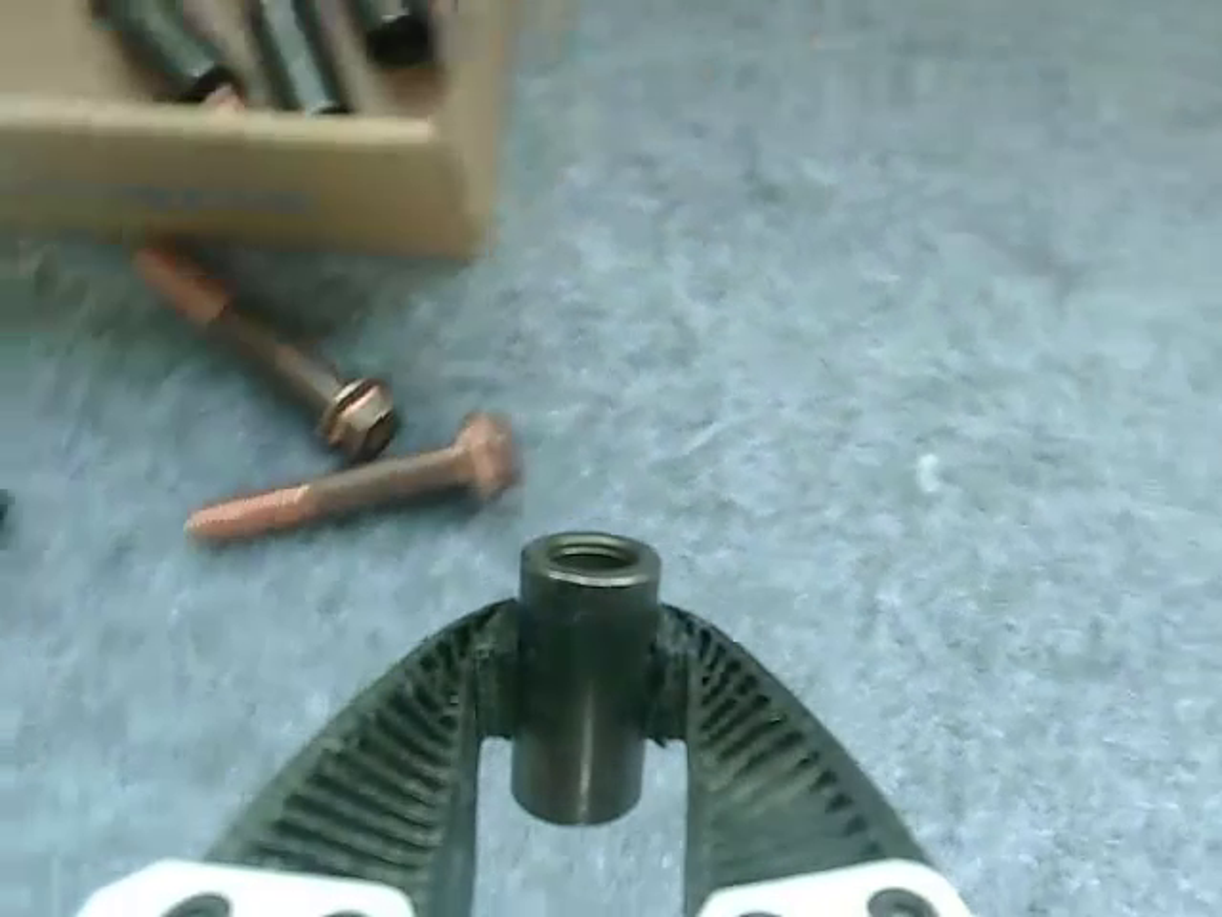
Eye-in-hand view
The sleeve: how long?
A. 1.7 cm
B. 0.8 cm
C. 3.7 cm
C. 3.7 cm
how wide would u say the sleeve is
1.6 cm
